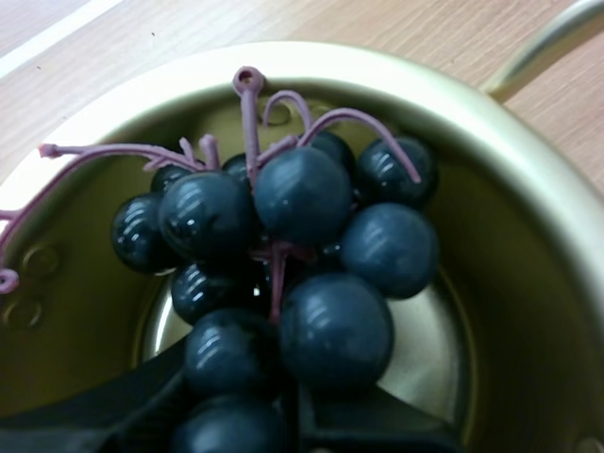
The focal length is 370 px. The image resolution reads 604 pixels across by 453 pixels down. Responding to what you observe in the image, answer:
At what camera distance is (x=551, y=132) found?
139mm

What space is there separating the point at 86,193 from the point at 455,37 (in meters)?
0.16

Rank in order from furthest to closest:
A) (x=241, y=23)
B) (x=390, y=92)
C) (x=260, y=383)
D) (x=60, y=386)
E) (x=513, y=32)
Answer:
(x=241, y=23), (x=513, y=32), (x=60, y=386), (x=390, y=92), (x=260, y=383)

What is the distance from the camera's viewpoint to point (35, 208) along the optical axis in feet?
0.35

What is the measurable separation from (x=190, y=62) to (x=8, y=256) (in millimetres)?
78

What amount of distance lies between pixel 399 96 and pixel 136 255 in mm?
77

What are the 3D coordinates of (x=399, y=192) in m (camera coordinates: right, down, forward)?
(0.022, -0.009, 0.085)

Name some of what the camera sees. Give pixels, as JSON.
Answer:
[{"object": "pot", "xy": [528, 284]}]

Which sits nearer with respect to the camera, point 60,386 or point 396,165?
point 396,165

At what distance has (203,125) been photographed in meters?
0.11

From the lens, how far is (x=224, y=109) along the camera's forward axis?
10.9cm

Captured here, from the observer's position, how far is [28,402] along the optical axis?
0.367ft

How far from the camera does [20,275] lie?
0.357 ft

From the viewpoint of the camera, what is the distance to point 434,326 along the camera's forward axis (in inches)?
5.07

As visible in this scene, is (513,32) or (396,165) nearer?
(396,165)

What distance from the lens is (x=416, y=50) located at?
156mm

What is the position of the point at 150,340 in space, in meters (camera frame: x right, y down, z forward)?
(-0.062, 0.044, 0.146)

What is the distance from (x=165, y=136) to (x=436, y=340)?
0.370 ft
